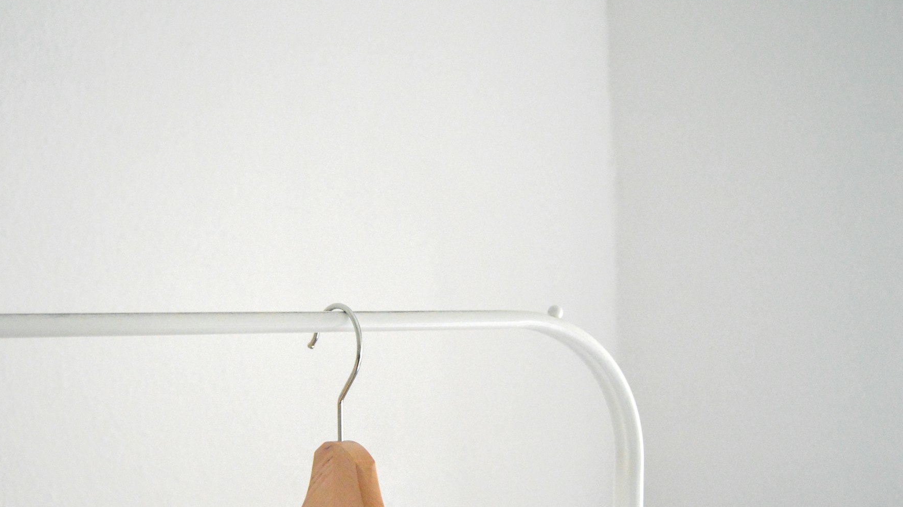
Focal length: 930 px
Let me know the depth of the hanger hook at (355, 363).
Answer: 68.2 cm.
